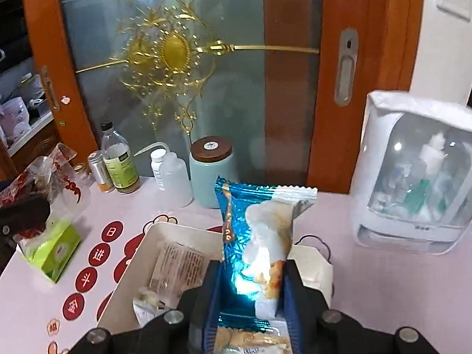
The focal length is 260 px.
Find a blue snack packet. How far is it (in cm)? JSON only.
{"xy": [258, 215], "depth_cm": 11.1}
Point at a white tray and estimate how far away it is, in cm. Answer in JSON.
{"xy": [117, 318], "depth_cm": 33.4}
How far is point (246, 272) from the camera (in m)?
0.107
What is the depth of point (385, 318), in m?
0.376
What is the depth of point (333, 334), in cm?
6.8
